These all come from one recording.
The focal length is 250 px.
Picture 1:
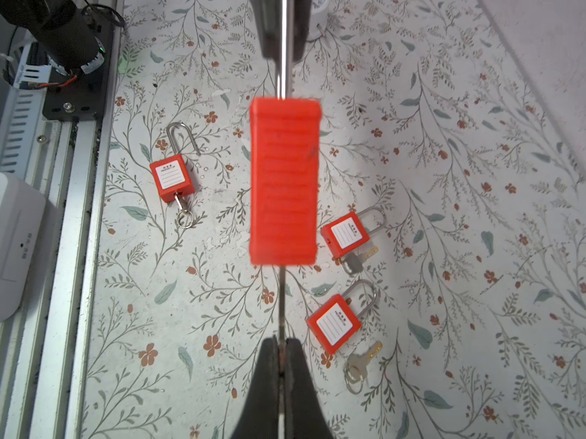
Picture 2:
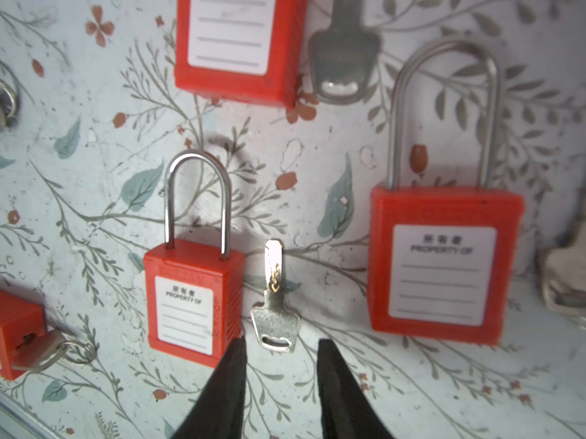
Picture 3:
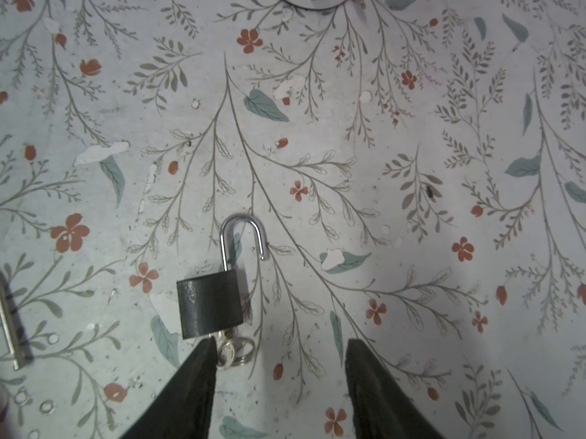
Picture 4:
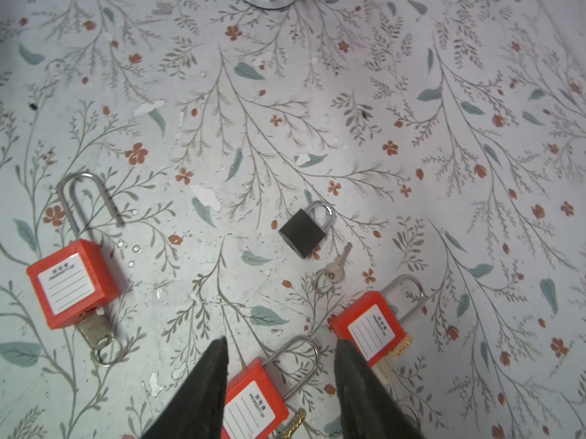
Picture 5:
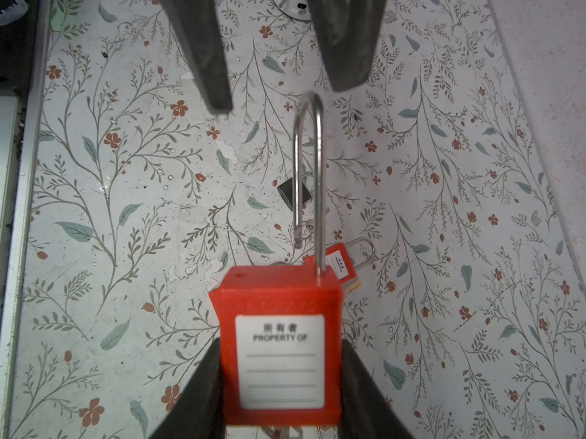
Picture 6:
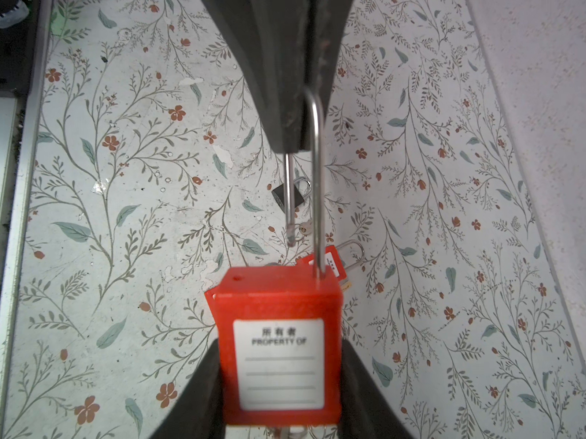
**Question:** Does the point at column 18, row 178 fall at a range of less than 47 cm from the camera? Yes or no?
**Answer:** yes

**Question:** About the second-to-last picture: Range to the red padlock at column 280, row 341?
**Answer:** 7.5 cm

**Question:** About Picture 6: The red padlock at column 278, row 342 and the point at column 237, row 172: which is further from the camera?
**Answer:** the point at column 237, row 172

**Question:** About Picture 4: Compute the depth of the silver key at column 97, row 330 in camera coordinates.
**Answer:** 16.8 cm

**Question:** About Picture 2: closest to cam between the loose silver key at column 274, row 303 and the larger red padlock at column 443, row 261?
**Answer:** the larger red padlock

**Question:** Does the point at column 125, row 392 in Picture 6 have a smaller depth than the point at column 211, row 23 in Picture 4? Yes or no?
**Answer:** yes

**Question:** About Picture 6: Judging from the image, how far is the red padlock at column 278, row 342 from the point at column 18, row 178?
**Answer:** 30.7 cm

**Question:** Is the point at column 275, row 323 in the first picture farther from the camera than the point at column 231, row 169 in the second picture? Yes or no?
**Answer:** yes

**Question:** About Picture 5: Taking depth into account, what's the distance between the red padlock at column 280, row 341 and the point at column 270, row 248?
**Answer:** 20.2 cm

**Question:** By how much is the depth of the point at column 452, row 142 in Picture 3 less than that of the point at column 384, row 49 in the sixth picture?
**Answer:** 22.2 cm

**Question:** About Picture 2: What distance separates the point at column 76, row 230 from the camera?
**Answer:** 13.2 cm

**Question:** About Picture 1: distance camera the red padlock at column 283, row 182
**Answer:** 7.0 cm

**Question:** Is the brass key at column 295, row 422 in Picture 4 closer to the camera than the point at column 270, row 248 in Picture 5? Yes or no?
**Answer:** yes

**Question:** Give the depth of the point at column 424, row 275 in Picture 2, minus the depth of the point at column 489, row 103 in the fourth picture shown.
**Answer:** -22.5 cm

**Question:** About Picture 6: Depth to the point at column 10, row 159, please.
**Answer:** 22.9 cm

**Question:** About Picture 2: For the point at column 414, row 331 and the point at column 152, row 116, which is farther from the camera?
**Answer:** the point at column 152, row 116

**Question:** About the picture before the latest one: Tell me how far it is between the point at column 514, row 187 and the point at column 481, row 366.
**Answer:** 26.2 cm

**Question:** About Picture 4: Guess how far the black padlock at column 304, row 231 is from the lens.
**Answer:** 21.4 cm

